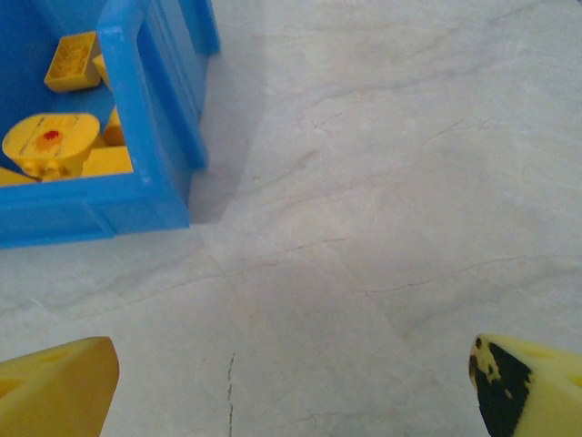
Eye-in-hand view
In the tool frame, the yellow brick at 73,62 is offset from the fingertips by 177mm left, 60mm up and 248mm forward.
